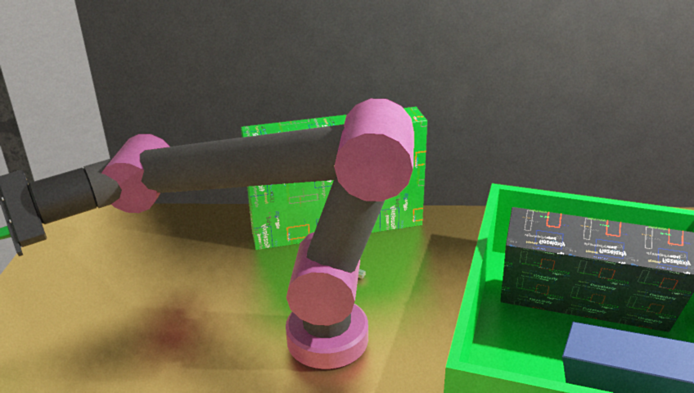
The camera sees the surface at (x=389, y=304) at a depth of 98.9 cm.
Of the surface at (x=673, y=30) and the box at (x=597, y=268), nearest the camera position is the box at (x=597, y=268).
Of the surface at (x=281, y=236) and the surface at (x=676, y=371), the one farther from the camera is the surface at (x=281, y=236).
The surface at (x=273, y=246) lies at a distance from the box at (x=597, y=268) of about 51.1 cm.
